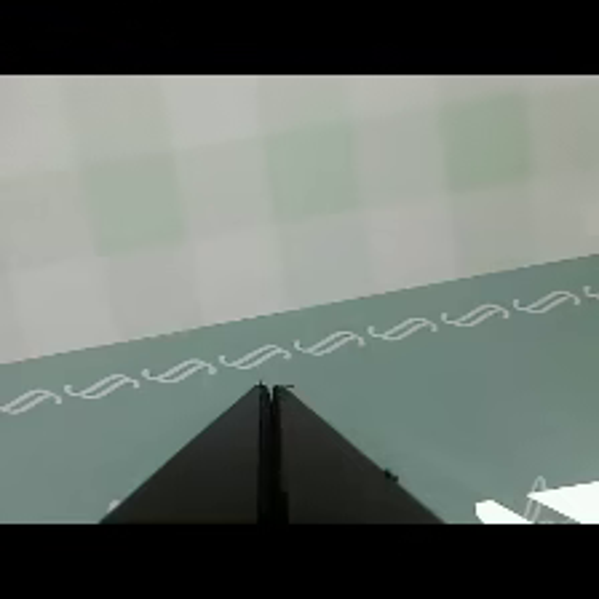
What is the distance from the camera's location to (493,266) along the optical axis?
0.299 m

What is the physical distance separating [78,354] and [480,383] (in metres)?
0.188

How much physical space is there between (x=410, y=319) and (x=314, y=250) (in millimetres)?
56

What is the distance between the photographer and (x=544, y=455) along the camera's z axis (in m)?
0.318

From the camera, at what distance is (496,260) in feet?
0.980

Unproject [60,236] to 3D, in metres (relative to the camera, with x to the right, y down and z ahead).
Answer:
(-0.095, -0.032, 0.278)

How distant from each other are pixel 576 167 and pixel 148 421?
22.9cm

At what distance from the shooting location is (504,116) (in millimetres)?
287

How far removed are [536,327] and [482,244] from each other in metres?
0.049

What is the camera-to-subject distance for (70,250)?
28.0 centimetres

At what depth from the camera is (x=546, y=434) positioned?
0.316 metres

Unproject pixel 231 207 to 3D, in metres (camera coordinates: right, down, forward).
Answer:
(-0.021, -0.045, 0.283)

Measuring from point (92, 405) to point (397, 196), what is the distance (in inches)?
6.59

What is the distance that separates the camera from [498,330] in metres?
0.305

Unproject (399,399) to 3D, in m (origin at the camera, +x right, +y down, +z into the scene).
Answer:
(0.057, 0.043, 0.306)

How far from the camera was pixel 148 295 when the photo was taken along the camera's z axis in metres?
0.287

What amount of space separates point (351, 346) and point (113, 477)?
0.127 meters

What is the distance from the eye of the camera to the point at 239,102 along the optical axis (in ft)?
0.904
